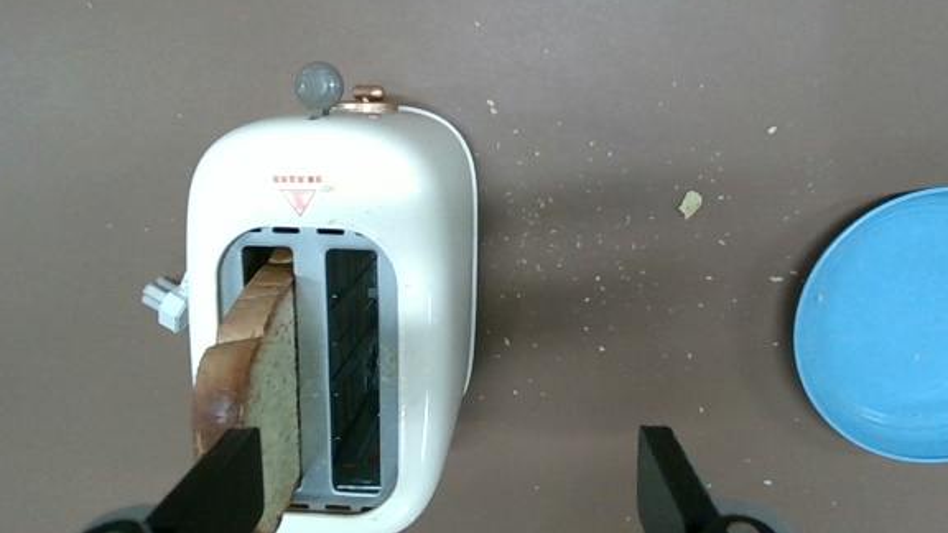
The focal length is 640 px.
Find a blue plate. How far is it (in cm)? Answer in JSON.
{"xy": [906, 306], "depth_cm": 45.2}
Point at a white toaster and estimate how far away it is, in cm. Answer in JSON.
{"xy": [361, 185], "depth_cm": 29.9}
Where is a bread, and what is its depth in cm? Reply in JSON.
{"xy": [247, 374], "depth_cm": 25.3}
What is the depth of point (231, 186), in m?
0.301
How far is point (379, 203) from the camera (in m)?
0.300
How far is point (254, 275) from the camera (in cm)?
32.6
